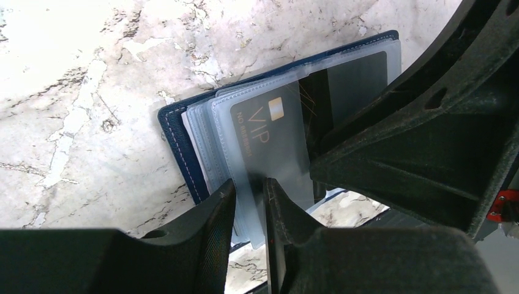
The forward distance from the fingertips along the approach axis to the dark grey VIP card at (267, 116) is 24 mm.
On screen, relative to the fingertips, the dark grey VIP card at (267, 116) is higher.
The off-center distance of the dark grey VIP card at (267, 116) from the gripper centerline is 10 mm to the right.
